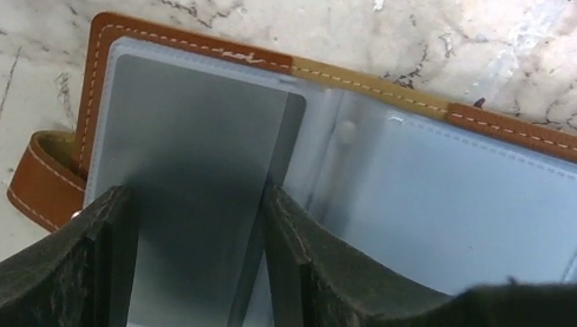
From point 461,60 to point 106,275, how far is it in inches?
4.13

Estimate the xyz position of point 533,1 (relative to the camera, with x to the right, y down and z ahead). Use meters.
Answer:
(0.062, -0.041, 0.137)

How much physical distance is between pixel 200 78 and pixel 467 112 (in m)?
0.072

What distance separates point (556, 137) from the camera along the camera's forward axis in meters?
0.143

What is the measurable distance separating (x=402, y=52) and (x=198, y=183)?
6.7 cm

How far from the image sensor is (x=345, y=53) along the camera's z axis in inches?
5.63

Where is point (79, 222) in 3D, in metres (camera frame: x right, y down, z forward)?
(-0.045, 0.013, 0.107)

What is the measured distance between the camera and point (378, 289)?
3.07 inches

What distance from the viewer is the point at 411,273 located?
147 millimetres

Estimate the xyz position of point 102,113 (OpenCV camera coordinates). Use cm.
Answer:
(-5.4, -1.4, 14.2)

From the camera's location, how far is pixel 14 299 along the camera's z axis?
0.214ft

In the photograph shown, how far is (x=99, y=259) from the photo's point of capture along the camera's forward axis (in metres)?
0.096

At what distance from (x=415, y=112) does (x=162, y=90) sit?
6.8cm

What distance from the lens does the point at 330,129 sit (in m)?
0.143

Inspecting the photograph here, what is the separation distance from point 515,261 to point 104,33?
127mm

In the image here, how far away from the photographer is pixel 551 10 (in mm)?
137

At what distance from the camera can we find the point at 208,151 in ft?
0.475

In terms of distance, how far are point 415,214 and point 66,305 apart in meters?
0.095
